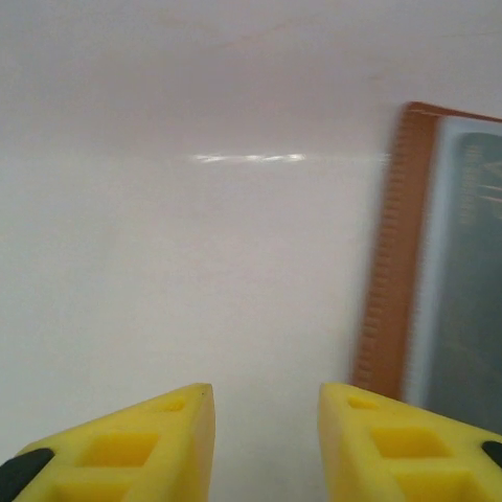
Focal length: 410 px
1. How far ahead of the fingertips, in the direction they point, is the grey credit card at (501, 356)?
Close to 2.2 cm.
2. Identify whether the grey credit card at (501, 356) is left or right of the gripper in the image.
I'd say right.
